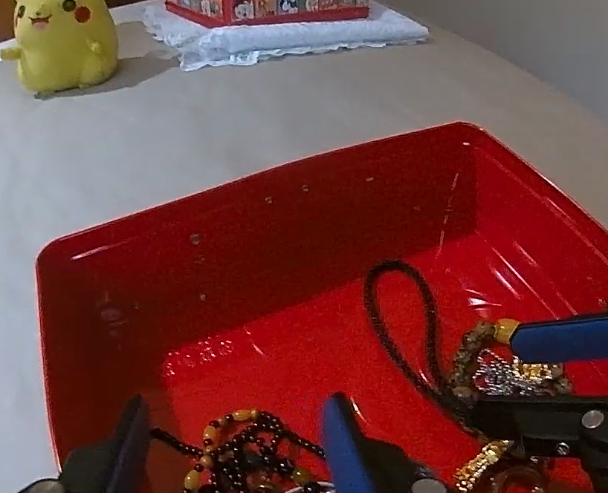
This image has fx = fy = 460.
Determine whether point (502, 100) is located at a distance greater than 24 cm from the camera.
yep

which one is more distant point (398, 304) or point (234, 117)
point (234, 117)

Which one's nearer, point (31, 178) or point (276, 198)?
point (276, 198)

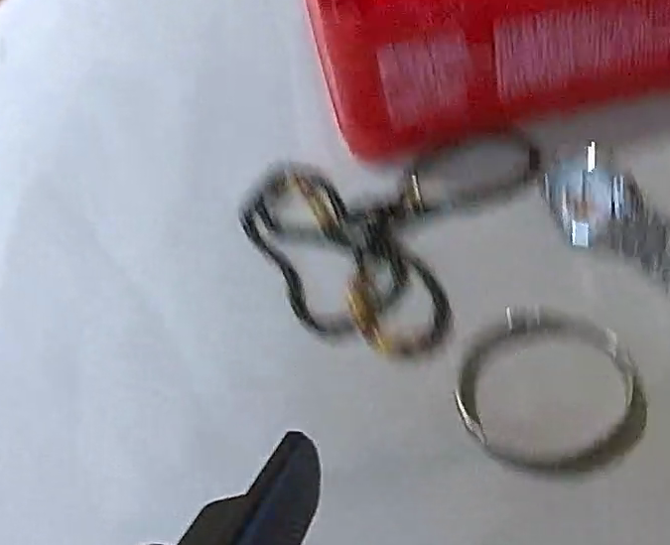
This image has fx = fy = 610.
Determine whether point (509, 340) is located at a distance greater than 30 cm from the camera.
nope

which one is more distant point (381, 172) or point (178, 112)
point (178, 112)

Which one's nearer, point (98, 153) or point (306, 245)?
point (306, 245)

